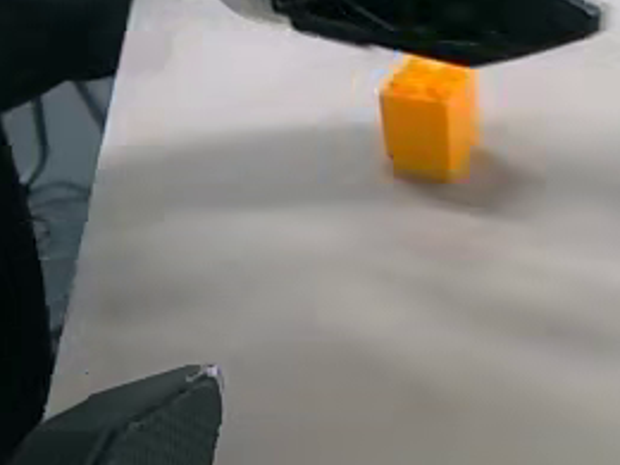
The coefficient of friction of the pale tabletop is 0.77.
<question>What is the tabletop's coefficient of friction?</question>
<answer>The tabletop's coefficient of friction is 0.77.</answer>
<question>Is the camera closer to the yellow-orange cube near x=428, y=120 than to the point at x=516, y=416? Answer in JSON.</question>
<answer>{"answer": false}</answer>
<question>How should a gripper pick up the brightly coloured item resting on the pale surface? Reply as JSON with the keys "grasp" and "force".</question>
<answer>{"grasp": "close the jaws on two opposite sides", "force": "gentle but firm"}</answer>
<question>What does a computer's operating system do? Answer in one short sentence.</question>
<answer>It manages the computer's hardware and lets other programs run.</answer>
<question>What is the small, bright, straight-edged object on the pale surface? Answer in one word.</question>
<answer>Block</answer>
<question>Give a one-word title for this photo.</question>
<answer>Reaching</answer>
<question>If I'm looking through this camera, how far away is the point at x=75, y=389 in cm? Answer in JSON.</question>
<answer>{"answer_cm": 32.0}</answer>
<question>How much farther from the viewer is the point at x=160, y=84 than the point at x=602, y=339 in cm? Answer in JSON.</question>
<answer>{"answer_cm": 20.1}</answer>
